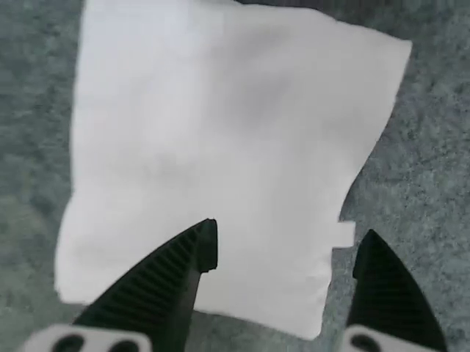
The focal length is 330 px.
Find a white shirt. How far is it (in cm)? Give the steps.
Position in the image: (220, 146)
Edges: (70, 138), (353, 181)
Apparent size = √((353 − 70)² + (181 − 138)²) = 286 px
True size ≈ 15.3 cm
Distance = focal length × true size ÷ apparent size = 330 × 15.3 ÷ 286 = 17.7 cm
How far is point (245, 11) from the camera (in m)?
0.16
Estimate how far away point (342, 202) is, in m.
0.19
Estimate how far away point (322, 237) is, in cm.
19.5
